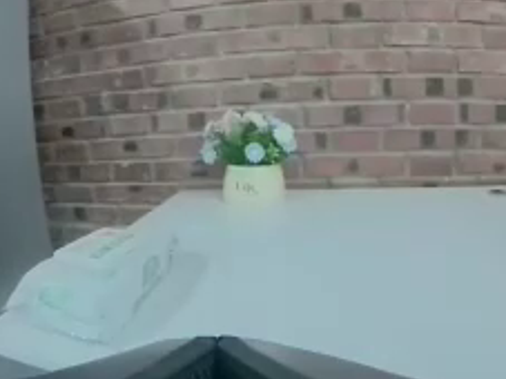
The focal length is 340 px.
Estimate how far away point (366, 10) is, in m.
0.674
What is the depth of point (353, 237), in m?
0.465
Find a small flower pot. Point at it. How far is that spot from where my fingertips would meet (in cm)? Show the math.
Where the fingertips would meet: pixel (209, 326), depth ≈ 10.7 cm
Small flower pot: pixel (248, 186), depth ≈ 64.3 cm
Ahead = object depth - fingertip depth = 64.3 - 10.7 = 53.6 cm
Right of the fingertips ≈ 4.2 cm
Down from the fingertips ≈ -1.7 cm
Straight-line distance = √(ahead² + right² + down²) = √(53.6² + 4.2² + (-1.7)²) = 53.8 cm
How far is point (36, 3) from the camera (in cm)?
79.5
